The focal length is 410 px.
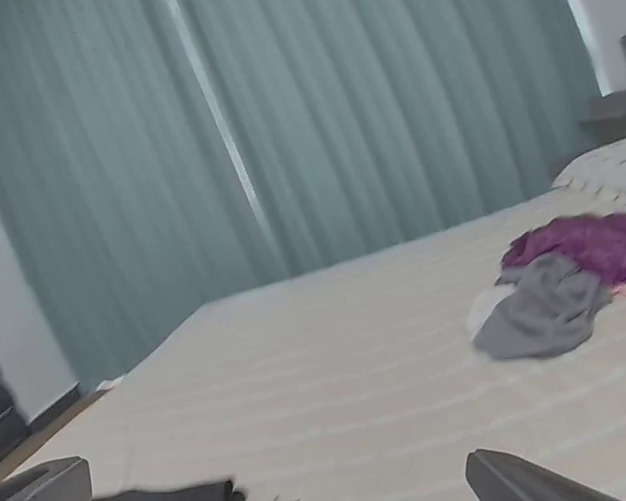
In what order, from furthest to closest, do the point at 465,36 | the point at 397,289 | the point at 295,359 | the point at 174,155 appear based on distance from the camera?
the point at 174,155
the point at 465,36
the point at 397,289
the point at 295,359

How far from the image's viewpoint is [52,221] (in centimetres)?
216.2

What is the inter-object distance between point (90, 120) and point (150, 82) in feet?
1.381

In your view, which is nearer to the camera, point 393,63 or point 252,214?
point 393,63

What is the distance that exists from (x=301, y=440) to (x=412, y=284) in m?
0.595

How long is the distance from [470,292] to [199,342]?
0.836 m

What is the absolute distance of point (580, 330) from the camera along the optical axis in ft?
1.803

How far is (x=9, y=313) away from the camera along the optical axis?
2091 mm

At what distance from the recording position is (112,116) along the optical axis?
6.381ft

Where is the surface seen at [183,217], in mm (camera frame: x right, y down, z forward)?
(-652, -170, 2027)

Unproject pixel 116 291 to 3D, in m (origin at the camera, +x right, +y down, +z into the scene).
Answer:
(-1.131, 0.236, 2.210)

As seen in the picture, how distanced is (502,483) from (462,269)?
102.5 centimetres

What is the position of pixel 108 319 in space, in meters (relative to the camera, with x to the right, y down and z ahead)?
(-1.216, 0.414, 2.269)

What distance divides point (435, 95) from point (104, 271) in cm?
196.0

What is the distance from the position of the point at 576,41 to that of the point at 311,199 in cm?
141.3

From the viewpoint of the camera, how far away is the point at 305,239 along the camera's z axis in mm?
1956

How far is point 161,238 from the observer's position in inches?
81.77

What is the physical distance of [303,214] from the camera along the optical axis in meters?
1.927

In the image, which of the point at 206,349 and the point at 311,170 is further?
the point at 311,170

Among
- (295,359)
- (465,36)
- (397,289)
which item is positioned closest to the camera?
(295,359)

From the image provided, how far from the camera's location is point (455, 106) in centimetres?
171.8

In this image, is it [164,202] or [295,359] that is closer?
[295,359]

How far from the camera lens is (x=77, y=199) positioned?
210.0 cm
